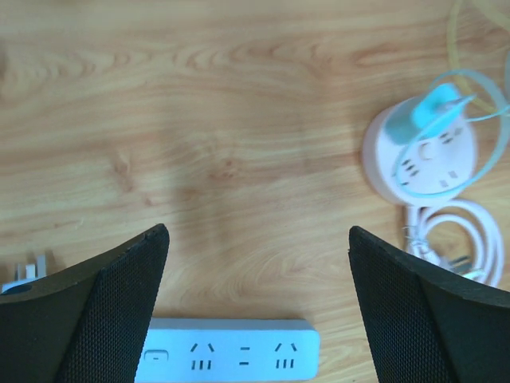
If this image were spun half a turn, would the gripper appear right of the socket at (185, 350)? No
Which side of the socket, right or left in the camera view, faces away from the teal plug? Left
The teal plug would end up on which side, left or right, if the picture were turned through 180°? Left
